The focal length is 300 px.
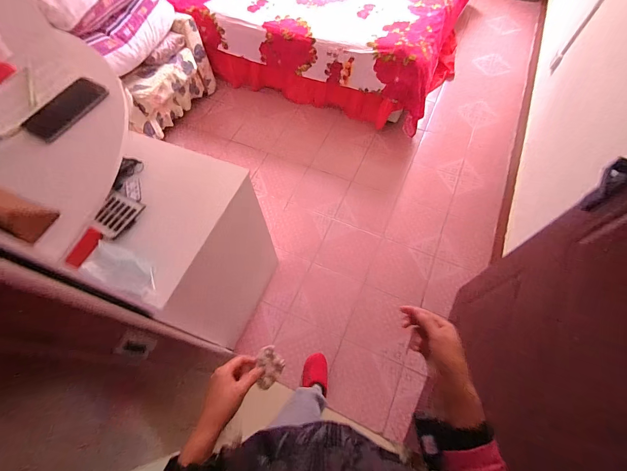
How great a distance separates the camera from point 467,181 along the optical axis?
1.948 meters

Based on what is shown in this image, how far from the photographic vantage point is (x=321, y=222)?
5.949ft

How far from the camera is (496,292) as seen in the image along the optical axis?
109.9 centimetres

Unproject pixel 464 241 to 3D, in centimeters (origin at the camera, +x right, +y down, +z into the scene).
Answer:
(92.8, 3.6, 182.9)

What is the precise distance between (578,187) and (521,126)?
1062mm

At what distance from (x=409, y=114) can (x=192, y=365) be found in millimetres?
1891

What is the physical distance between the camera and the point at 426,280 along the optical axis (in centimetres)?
164.7

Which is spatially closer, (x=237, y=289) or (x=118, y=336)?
(x=118, y=336)

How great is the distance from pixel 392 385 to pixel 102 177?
1390mm

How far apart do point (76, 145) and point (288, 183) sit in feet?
4.670

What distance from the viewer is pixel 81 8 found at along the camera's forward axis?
142.2cm

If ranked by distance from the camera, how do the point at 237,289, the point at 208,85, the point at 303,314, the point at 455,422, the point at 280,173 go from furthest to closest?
1. the point at 208,85
2. the point at 280,173
3. the point at 303,314
4. the point at 237,289
5. the point at 455,422

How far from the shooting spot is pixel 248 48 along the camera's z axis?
2144mm

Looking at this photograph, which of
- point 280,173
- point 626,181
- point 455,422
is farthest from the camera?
point 280,173

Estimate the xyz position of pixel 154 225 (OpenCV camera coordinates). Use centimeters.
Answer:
(-47.4, -3.0, 89.1)

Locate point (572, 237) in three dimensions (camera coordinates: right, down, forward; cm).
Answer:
(68.1, 0.6, 78.5)

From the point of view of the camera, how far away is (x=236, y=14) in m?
2.029

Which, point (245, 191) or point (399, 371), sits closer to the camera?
point (245, 191)

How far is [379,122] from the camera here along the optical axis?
2109 mm

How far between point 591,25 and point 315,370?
7.919 ft

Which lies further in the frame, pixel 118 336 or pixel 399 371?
pixel 399 371

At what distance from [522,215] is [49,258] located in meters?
1.920

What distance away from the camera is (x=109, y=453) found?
0.769 meters
